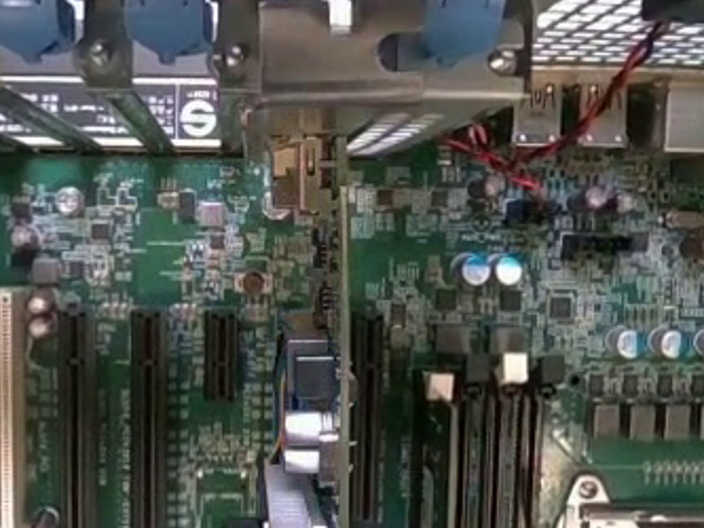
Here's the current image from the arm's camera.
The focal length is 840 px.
- Estimate depth: the spot at column 641, row 201.
- 25.2 cm
- Estimate depth: the spot at column 248, row 281.
- 23.4 cm
- Estimate depth: the spot at column 404, row 455.
- 24.5 cm
- Estimate depth: the spot at column 502, row 305.
- 24.6 cm
- Estimate depth: the spot at column 593, row 505.
- 25.3 cm
- Estimate depth: the spot at column 58, row 248.
- 22.8 cm
- What's the z-distance of the spot at column 297, row 265 from the camera?
- 23.8 cm
